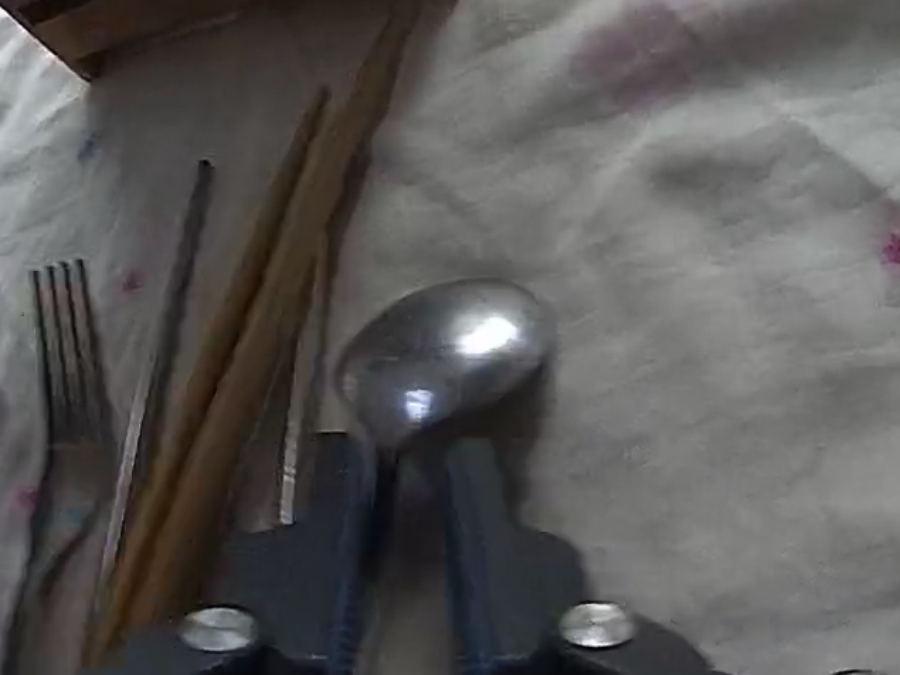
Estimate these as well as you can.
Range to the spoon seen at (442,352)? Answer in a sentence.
From the viewpoint of this photo, the spoon seen at (442,352) is 0.127 meters away.
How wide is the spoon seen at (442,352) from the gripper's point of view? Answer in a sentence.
The spoon seen at (442,352) has a width of 0.033 meters.
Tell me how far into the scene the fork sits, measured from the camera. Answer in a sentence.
Judging by eye, the fork is 0.171 meters from the camera.
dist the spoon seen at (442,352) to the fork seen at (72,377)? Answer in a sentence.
The distance separating the spoon seen at (442,352) and the fork seen at (72,377) is roughly 0.087 meters.
